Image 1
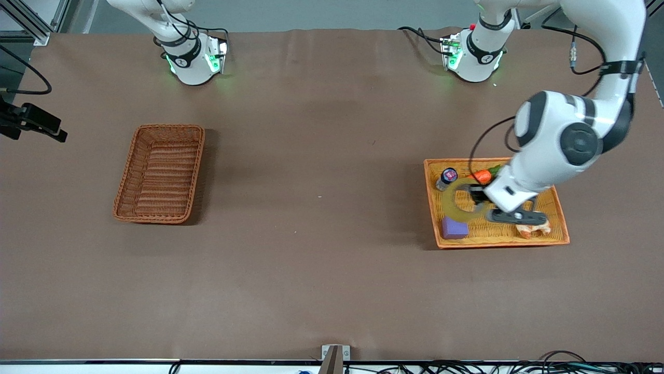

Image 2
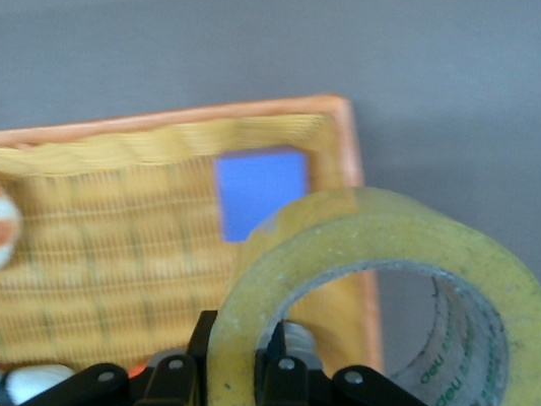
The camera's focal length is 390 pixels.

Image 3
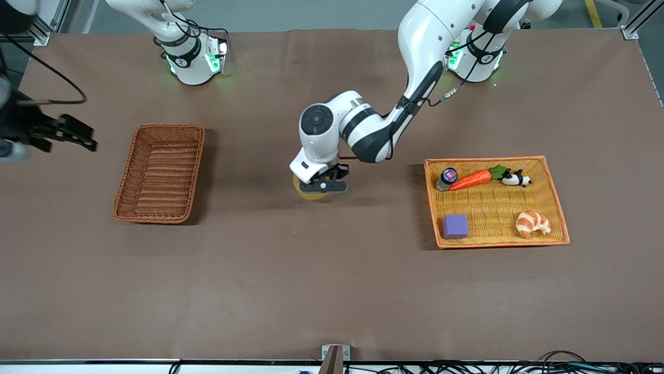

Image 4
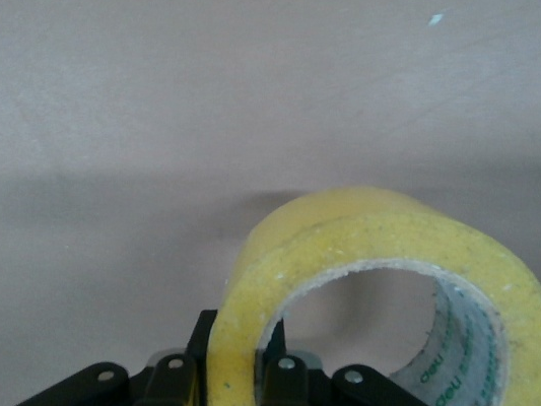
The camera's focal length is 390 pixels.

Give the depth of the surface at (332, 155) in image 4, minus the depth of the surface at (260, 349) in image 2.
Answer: 9.9 cm
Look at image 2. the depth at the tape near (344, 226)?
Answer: approximately 11.6 cm
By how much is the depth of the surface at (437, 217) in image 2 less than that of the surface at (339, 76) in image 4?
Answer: 10.2 cm
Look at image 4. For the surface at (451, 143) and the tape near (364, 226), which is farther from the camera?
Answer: the surface at (451, 143)
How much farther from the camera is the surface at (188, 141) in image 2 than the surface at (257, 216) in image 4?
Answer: 7.0 cm
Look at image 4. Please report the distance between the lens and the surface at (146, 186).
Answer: approximately 22.9 cm
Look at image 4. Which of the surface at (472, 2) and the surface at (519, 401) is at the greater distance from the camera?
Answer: the surface at (472, 2)
